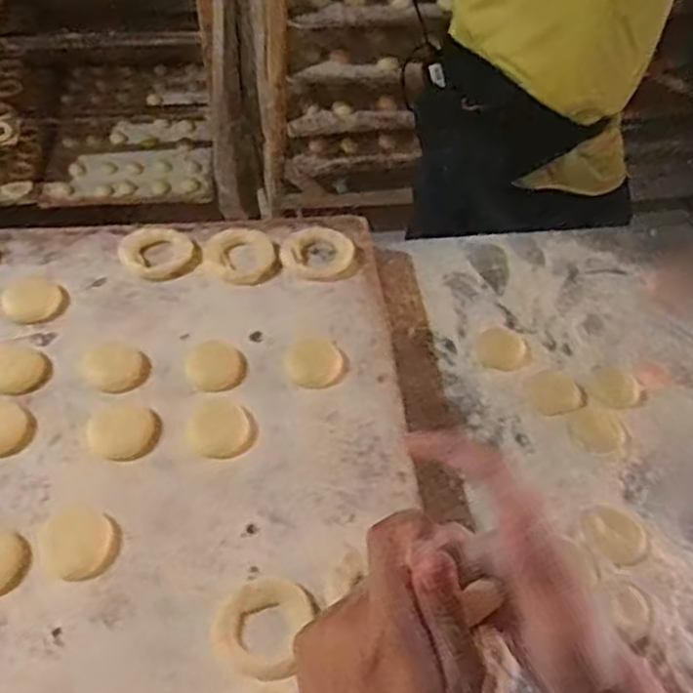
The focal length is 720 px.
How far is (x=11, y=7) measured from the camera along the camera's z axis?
1613 millimetres

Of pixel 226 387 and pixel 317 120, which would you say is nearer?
pixel 226 387

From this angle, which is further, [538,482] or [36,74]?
[36,74]

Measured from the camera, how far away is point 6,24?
64.05 inches

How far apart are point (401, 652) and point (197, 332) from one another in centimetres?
38.3

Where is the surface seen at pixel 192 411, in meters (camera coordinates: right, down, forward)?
(-0.126, 0.053, 0.594)

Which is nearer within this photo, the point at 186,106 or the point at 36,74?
the point at 36,74

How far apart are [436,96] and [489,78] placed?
8.4cm

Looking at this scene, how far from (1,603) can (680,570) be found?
0.524 m

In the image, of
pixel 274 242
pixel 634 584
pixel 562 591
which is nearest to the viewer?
pixel 562 591

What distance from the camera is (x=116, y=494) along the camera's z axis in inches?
21.66

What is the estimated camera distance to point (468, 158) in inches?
42.50

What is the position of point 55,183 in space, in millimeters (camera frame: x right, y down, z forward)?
(-713, -398, 1768)

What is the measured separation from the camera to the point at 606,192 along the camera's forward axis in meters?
1.026

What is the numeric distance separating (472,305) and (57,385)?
41.4cm

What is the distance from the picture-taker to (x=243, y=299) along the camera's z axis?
2.176ft

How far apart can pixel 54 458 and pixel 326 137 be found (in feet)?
4.330

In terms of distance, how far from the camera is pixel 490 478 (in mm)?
367

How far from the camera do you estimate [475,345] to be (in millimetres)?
729

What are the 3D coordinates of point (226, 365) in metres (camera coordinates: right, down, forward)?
(-0.103, 0.016, 0.621)

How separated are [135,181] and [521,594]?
1672mm

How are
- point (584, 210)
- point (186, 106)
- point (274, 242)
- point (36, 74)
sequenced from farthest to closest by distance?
point (186, 106), point (36, 74), point (584, 210), point (274, 242)

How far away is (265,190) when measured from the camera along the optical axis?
6.131 feet
